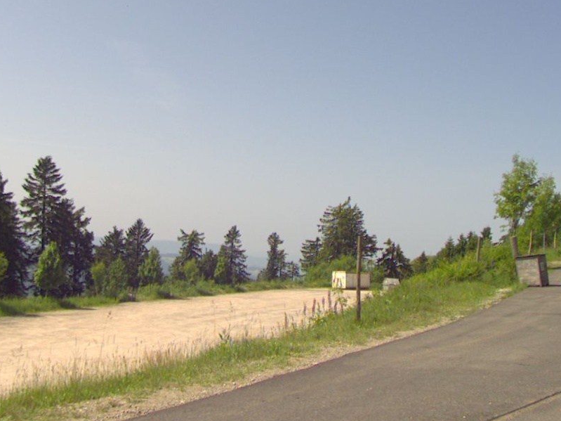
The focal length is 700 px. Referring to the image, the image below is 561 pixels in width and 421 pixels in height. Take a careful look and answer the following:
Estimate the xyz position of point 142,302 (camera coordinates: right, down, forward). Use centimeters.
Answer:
(-1376, 883, 6810)

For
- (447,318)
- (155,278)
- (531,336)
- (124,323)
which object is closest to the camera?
(531,336)

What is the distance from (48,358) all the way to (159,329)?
13.9 meters

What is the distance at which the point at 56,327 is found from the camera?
1850 inches

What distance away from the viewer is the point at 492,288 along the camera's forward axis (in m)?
20.4

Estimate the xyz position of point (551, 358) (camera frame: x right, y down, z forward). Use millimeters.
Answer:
(3193, 1716, 8833)

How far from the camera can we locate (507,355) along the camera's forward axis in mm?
9094

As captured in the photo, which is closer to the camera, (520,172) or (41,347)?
(520,172)

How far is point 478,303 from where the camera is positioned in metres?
16.6

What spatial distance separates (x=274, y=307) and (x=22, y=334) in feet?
105

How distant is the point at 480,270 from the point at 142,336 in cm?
2831

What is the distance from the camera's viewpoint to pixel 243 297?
261 feet

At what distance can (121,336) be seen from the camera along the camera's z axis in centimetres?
4522

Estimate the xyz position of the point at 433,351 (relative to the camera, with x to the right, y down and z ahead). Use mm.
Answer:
(1964, 1788, 9476)

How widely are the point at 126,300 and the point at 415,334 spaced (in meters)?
61.0

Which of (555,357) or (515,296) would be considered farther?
(515,296)

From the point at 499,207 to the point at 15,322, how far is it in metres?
34.1

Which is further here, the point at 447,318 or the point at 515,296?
the point at 515,296

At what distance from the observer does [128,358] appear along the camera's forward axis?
123 feet

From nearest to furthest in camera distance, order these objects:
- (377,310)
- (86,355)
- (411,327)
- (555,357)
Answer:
(555,357) → (411,327) → (377,310) → (86,355)

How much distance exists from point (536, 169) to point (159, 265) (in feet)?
166

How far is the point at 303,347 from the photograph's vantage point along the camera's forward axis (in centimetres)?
1024

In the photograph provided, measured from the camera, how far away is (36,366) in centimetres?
3341
